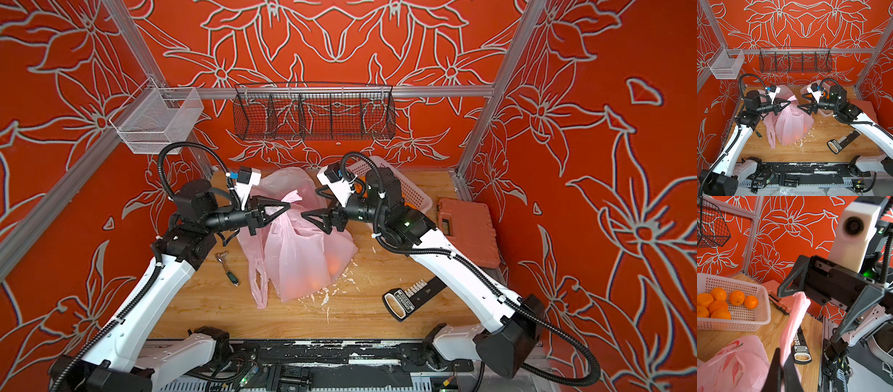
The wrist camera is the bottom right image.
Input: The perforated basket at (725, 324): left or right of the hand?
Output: left
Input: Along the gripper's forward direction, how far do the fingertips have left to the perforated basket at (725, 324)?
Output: 26.2 cm
